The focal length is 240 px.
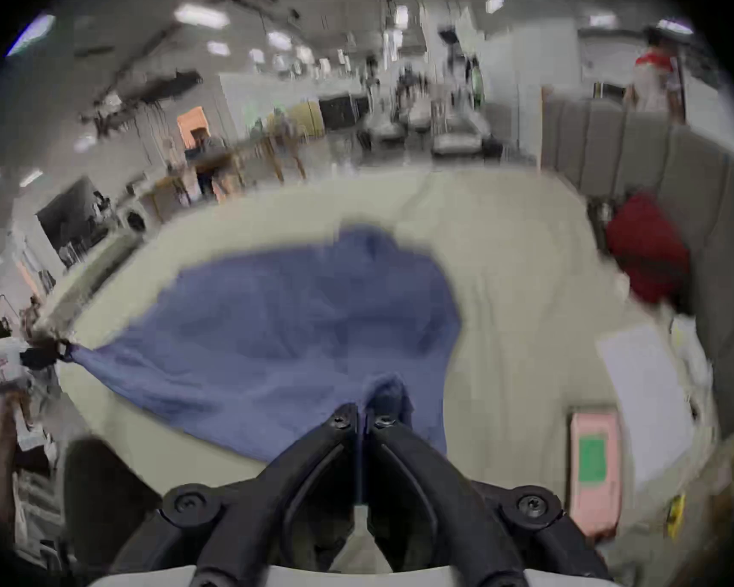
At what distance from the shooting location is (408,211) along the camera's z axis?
0.516 meters

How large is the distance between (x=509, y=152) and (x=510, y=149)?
187 millimetres

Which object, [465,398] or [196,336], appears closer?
[465,398]

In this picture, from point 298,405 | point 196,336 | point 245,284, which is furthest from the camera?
point 245,284

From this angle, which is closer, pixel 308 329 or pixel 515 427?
pixel 515 427

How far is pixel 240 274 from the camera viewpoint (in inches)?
17.06

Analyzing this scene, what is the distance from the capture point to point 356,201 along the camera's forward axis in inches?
23.84

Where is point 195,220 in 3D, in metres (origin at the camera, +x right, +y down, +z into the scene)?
(-0.768, -0.338, 0.889)

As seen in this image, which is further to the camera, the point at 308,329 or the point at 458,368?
the point at 308,329

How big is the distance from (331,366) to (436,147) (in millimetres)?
2388

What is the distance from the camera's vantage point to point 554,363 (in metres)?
0.221

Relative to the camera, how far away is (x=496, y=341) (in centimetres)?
26.0

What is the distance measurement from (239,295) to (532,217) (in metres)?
0.601

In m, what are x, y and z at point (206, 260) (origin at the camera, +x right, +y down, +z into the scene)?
(-0.421, -0.090, 0.546)

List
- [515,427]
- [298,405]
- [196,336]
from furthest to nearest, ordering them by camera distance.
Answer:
1. [196,336]
2. [298,405]
3. [515,427]

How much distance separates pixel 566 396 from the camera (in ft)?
0.630

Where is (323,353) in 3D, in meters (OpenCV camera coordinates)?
(-0.053, 0.073, 0.289)

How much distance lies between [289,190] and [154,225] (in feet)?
8.121

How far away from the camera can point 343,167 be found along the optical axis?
8.497 feet

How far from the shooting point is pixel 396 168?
765mm

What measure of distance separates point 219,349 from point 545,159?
1202mm

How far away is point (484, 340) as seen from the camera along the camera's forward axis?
10.43 inches

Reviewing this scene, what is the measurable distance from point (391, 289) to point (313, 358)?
0.470 feet
